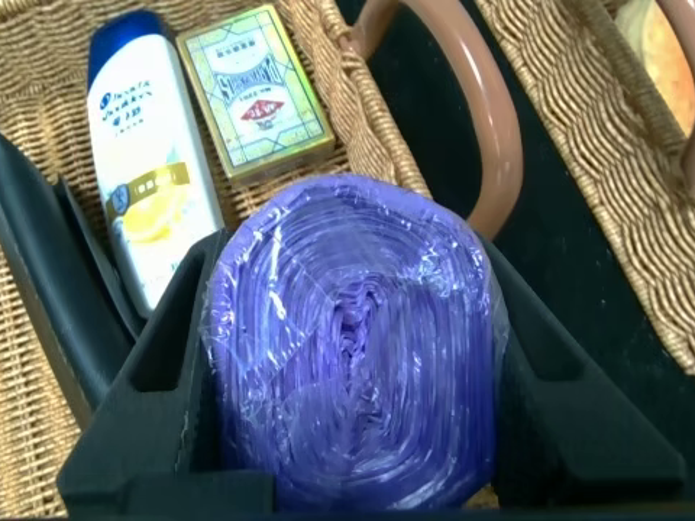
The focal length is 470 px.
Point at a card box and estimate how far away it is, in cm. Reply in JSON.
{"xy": [255, 90], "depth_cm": 26.9}
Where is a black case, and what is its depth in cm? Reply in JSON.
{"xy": [44, 248], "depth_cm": 19.7}
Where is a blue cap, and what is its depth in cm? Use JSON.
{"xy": [126, 36], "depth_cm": 25.8}
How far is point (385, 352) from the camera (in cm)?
7.5
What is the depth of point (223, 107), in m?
0.266
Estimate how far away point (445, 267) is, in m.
0.080
